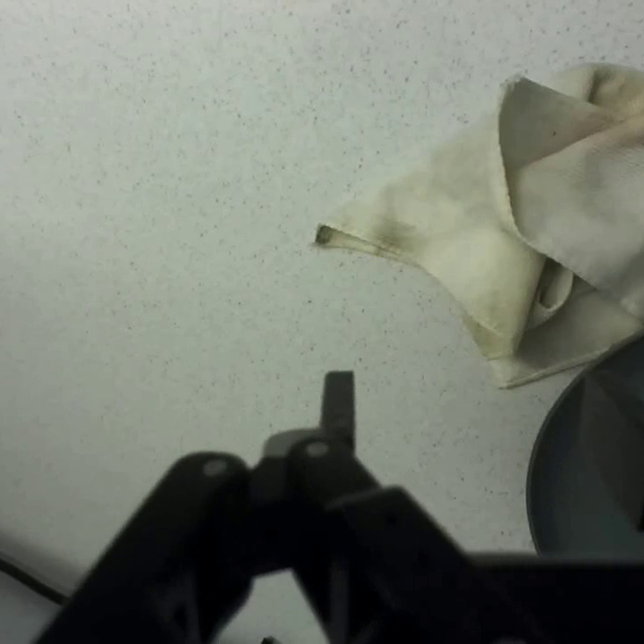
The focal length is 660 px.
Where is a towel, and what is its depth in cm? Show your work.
Location: (538, 213)
Endpoints: (474, 124), (631, 334)
Span in pixels = sqrt((631 - 474)**2 + (334 - 124)**2) = 262 px
Actual span ~ 14.7 cm
Depth = focal length * actual span / span in pixels = 660 * 14.7 / 262 = 37.0 cm
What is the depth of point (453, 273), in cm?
39.5
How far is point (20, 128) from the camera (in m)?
0.489
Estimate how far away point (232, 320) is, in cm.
47.3
